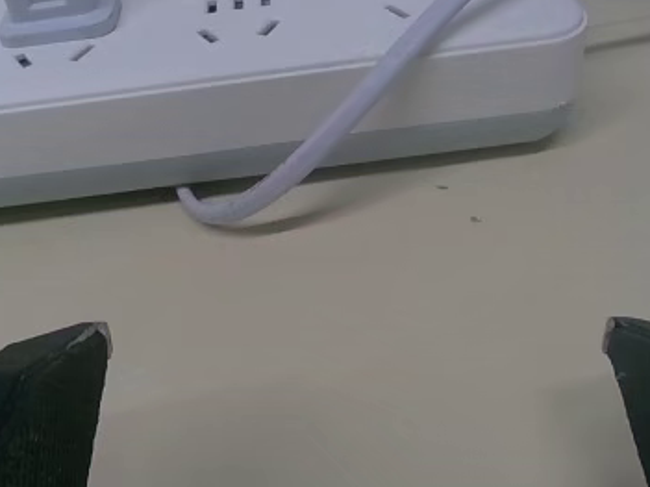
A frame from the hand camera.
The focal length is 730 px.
1. I'd like to know the distance between pixel <317, 374> and the power strip at <171, 73>. (in inches) A rough figure will do. Just the number.
3
2. I'd like to know the distance between pixel <71, 167> and pixel <569, 6>. (in inches) A rough figure will do. Just the number.
5
3. I'd like to know the distance between pixel <280, 152> and pixel <350, 230>. (in inches) A rough figure will do. Just the number.
1
4. What's the depth of the power strip at <171, 73> in this frame in inches? A rough figure will do. Just the number.
7
5. What's the depth of pixel <323, 62> in this frame in inches? A rough figure will do. Just the number.
6
6. distance from camera to pixel <71, 167> in inches? A rough figure will do. Just the number.
7
7. does pixel <317, 374> sit further than 2 inches away from the lens
Answer yes or no.
yes
